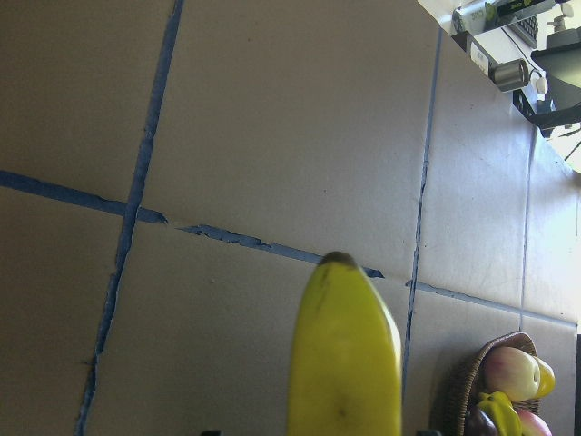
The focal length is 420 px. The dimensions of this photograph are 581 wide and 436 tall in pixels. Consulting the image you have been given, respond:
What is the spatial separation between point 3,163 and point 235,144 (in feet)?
0.590

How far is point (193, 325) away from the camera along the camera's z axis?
0.348 m

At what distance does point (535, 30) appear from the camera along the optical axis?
118.9 cm

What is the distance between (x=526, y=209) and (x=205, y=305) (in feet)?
2.513

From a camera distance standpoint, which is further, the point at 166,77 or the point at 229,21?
the point at 229,21

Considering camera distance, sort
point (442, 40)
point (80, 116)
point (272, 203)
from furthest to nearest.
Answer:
point (442, 40) > point (272, 203) > point (80, 116)

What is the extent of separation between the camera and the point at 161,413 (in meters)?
0.326

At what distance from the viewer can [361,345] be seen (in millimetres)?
127

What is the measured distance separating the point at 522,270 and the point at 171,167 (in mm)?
766

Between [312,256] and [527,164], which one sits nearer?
[312,256]

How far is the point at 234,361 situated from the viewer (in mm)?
374

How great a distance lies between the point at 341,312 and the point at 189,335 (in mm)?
242

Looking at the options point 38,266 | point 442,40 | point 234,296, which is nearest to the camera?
point 38,266

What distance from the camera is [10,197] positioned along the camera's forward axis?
0.868 ft

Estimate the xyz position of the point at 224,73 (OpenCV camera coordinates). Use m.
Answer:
(-0.059, -0.132, 0.378)

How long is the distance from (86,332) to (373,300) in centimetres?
23.2

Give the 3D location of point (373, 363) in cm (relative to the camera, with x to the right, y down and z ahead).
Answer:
(2.5, 4.3, 12.6)

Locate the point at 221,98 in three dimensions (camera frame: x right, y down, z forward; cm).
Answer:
(-6.2, -10.8, 37.4)

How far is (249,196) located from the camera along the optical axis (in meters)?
0.391

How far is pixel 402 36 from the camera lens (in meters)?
0.577

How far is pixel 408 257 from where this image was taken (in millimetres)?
568

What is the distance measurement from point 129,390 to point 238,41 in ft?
1.012

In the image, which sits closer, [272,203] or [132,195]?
[132,195]
